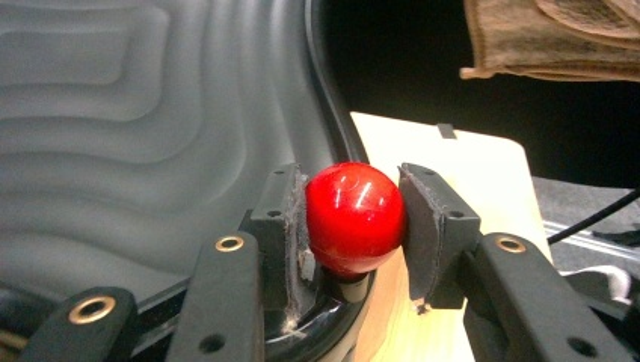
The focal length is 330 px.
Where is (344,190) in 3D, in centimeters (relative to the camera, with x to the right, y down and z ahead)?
(0.7, 0.3, 9.7)

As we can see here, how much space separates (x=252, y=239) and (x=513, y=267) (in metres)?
0.05

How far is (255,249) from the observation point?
71 mm

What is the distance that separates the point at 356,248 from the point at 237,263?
37 mm

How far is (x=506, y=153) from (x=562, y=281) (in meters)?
0.41

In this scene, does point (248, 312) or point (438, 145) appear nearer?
point (248, 312)

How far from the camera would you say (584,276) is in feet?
0.91

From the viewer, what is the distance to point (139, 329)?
0.06 meters

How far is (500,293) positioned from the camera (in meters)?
0.06

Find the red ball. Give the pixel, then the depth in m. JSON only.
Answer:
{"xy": [352, 216], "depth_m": 0.092}

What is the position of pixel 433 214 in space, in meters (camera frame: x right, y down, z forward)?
(0.028, 0.008, 0.080)

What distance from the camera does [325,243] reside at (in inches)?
3.75

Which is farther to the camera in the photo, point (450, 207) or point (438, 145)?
point (438, 145)

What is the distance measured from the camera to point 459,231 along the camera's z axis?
0.07 m

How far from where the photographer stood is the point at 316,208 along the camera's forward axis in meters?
0.10

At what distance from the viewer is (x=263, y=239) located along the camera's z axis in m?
0.08

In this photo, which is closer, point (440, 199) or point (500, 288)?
point (500, 288)

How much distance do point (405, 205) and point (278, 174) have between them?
41mm
